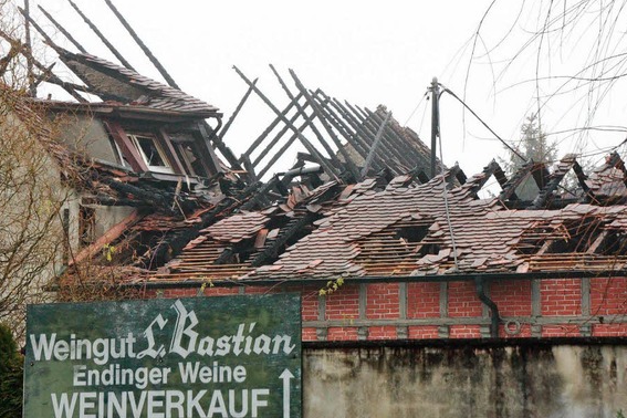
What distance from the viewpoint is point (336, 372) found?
34.5 feet

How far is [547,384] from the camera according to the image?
32.2ft

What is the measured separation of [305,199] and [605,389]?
17191 mm

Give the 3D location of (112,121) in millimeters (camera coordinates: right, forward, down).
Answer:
(-4836, 28907, -2113)

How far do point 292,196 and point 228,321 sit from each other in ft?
53.0

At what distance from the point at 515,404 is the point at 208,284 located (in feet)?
44.2

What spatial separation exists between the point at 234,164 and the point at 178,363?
71.6ft

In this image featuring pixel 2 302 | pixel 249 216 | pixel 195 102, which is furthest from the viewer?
pixel 195 102

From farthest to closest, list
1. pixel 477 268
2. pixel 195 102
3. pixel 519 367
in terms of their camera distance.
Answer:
pixel 195 102, pixel 477 268, pixel 519 367

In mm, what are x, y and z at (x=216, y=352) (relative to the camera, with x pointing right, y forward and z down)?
(-845, 10437, 1243)

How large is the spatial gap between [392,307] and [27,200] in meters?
7.09

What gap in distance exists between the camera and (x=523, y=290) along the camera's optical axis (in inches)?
856

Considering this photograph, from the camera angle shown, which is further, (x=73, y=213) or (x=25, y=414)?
(x=73, y=213)

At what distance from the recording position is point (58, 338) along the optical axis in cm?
1077

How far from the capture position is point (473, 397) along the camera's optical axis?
33.0 feet

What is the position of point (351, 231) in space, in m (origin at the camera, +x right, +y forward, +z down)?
(0.76, 24.25, 0.46)

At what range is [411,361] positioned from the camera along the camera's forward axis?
10347 mm

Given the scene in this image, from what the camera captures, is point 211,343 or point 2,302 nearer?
point 211,343

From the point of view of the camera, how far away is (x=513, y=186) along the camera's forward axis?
2484 cm

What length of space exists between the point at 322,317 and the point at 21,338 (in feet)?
22.3

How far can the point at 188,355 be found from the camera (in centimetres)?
1047

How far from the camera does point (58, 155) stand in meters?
22.9

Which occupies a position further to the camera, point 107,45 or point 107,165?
point 107,45
